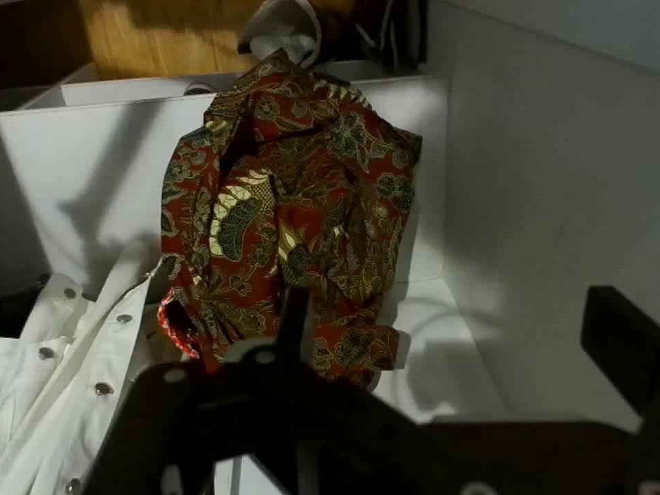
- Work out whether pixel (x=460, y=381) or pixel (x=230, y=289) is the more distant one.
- pixel (x=460, y=381)
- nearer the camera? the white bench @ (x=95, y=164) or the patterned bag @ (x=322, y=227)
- the patterned bag
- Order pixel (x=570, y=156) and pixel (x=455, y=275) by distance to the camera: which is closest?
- pixel (x=570, y=156)
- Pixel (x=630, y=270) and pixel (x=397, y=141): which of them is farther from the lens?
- pixel (x=397, y=141)
